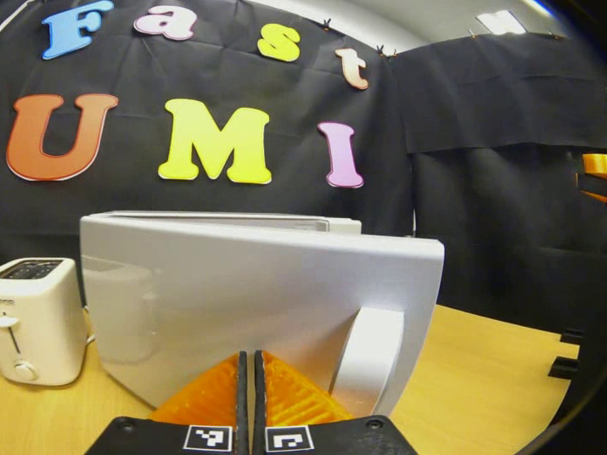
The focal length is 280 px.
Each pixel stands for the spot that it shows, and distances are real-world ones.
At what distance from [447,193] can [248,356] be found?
1.127 m

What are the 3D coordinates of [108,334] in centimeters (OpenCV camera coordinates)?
(-19.1, 12.3, 19.9)

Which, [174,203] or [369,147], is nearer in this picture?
[174,203]

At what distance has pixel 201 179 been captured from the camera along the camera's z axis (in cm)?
71.1

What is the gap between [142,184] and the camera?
1.992 feet

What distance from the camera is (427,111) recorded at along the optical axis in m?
1.071

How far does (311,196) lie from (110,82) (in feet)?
2.497

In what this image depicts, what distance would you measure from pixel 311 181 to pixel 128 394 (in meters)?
0.829

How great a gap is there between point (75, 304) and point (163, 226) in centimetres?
29.1

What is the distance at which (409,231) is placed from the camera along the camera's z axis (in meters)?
1.204

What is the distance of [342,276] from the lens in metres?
0.131

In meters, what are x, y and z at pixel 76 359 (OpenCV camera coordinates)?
(-0.283, 0.195, 0.217)

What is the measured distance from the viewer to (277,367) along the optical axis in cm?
12.1

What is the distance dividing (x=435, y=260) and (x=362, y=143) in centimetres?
99.6

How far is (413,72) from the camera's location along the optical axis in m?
1.088

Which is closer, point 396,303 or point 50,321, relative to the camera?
point 396,303

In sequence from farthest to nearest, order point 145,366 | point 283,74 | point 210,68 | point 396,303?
point 283,74
point 210,68
point 145,366
point 396,303

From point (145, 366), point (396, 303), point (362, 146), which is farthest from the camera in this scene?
point (362, 146)

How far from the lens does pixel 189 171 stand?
2.260ft

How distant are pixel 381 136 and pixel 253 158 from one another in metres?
0.596

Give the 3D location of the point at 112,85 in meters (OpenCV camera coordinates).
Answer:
(-0.514, -0.478, 0.528)

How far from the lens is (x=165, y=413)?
0.228 feet

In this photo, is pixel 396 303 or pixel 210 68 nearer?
pixel 396 303
